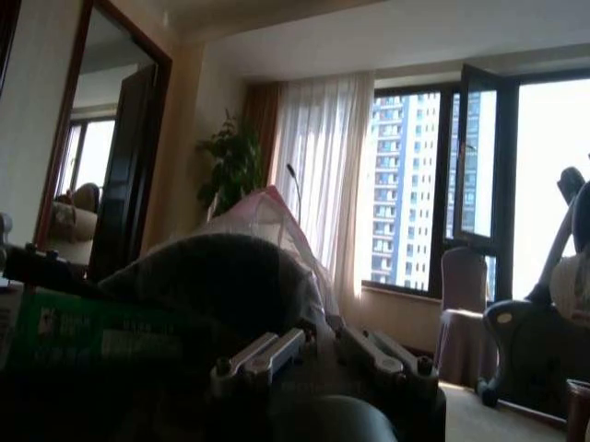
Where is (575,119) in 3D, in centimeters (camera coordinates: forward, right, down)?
(286.7, 266.9, -77.2)

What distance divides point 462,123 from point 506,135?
49.6 centimetres

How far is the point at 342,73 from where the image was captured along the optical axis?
3.546 metres

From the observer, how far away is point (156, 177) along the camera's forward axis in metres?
3.244

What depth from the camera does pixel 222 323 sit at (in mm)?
230

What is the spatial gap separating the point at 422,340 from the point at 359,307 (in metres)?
0.643

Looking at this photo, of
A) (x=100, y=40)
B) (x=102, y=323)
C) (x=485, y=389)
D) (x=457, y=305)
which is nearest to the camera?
(x=102, y=323)

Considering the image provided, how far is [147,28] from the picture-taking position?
3.099m

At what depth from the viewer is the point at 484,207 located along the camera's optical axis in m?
2.999

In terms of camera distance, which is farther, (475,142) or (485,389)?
(475,142)

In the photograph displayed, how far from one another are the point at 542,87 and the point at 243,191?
3112mm

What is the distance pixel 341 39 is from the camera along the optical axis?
302.2 centimetres

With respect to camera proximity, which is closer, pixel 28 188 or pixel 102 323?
pixel 102 323

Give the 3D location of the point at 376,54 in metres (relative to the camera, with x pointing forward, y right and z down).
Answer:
(3.158, 0.835, -1.362)

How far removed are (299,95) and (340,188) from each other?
113.5 centimetres

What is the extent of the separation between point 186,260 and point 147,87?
12.115 ft

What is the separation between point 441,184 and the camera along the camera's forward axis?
321.2 centimetres

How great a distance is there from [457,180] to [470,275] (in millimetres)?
701

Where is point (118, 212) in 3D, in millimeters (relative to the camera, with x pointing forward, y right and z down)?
(3239, -1943, -116)

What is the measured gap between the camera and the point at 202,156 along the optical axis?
130.18 inches

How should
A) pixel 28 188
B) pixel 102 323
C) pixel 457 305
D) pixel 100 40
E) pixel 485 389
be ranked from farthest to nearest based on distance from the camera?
pixel 100 40 > pixel 457 305 > pixel 28 188 > pixel 485 389 > pixel 102 323

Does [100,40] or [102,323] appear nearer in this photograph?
[102,323]

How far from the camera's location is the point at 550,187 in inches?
110.81
